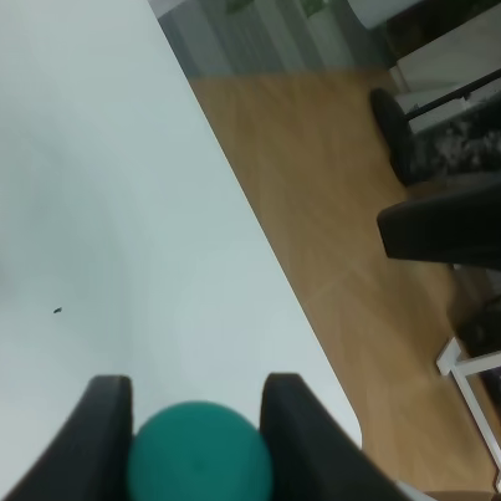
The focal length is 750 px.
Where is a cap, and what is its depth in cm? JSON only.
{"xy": [199, 475], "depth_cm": 10.0}
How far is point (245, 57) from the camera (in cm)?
260.9
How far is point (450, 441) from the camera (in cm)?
268.1
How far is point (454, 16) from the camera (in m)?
4.02
